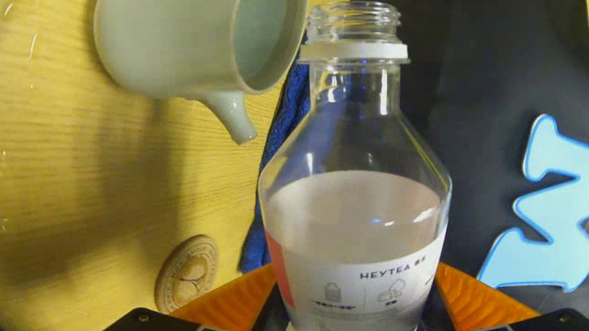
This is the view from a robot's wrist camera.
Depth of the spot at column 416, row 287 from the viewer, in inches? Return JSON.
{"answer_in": 3.1}
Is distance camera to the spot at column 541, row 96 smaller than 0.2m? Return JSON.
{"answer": false}
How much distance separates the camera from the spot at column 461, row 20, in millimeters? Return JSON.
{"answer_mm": 354}
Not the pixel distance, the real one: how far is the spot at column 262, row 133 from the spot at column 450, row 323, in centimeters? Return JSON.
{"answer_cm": 27.4}
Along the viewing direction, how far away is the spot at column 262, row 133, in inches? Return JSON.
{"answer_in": 12.4}
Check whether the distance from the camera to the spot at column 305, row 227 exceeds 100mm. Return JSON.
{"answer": false}
